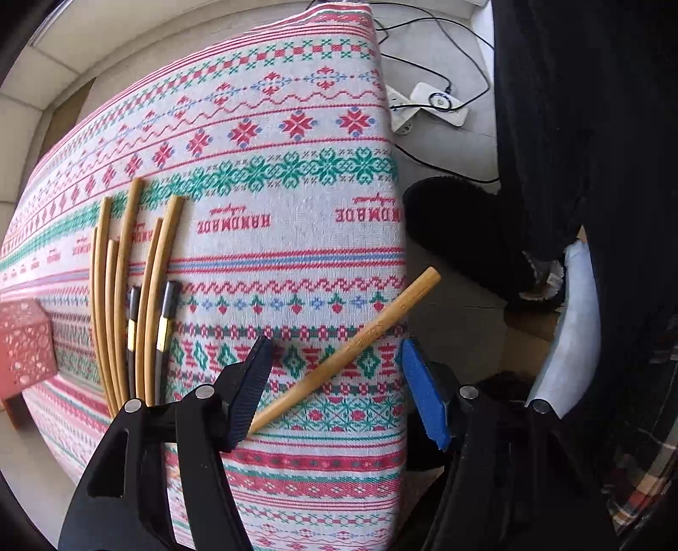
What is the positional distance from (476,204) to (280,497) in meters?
0.36

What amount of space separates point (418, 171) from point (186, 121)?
1.088 feet

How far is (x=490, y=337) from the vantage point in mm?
366

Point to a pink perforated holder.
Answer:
[25, 343]

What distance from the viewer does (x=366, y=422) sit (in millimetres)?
117

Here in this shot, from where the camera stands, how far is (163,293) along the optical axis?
0.12 metres

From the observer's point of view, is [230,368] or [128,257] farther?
[128,257]

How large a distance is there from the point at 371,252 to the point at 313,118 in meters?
0.07

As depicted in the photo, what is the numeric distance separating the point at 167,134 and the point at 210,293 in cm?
10.3

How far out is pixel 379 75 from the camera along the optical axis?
0.360ft

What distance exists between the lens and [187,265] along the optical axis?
0.12 metres

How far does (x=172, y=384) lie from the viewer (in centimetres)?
12.2

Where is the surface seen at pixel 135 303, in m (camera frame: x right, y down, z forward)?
(-0.118, 0.015, 0.117)

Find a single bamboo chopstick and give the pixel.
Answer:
[350,346]

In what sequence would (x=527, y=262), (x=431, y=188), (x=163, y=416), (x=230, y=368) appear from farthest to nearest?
(x=431, y=188)
(x=527, y=262)
(x=230, y=368)
(x=163, y=416)

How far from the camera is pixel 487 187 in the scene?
14.01 inches

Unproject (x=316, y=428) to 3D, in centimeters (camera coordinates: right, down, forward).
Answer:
(-1.2, 7.8, 11.8)

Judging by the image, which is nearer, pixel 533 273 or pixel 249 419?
pixel 249 419

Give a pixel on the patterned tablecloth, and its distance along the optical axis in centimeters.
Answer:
(270, 127), 11.2 centimeters

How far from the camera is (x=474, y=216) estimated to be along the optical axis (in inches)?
11.46
